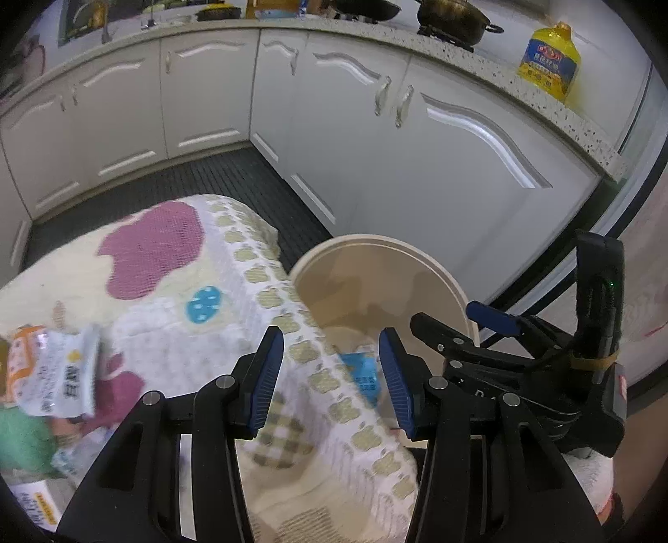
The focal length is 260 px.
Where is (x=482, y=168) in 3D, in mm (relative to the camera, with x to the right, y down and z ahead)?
(284, -197, 393)

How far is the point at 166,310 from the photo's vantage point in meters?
0.180

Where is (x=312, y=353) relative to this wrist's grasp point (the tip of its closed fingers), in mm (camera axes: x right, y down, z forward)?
(-14, 25, 55)

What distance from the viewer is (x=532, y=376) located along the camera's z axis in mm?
99

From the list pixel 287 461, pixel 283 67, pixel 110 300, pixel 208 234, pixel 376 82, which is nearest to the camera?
pixel 287 461

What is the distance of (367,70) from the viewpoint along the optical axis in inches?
19.45

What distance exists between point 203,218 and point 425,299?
1.131 feet

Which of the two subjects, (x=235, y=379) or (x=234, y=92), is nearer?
(x=235, y=379)

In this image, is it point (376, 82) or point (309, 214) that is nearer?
point (376, 82)

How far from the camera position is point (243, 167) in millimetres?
1164

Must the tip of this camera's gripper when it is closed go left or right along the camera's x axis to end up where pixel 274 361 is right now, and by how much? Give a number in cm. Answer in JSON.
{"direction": "left", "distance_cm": 2.3}

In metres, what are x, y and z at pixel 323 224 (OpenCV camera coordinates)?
(-0.028, -0.182, 0.940)

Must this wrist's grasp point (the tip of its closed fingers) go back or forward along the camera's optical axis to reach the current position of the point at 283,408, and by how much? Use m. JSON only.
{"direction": "forward", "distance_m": 0.027}

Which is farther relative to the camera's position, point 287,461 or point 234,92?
point 234,92

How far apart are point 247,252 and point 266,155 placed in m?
1.081

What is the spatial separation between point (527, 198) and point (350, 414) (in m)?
0.441

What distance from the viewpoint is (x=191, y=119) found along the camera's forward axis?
0.963 m

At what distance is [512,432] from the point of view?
0.048 meters

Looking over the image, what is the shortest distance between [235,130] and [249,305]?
133.0 centimetres

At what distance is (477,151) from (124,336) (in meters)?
0.573

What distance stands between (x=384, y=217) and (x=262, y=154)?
818mm

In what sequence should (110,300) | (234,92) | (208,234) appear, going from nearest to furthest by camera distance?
(110,300) → (208,234) → (234,92)

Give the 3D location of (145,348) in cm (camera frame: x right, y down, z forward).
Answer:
(-14.4, 5.9, 15.6)

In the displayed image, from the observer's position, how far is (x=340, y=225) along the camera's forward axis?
857 millimetres

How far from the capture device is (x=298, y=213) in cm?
101.5

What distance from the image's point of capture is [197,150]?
1120 millimetres

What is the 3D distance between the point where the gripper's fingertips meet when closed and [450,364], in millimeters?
65
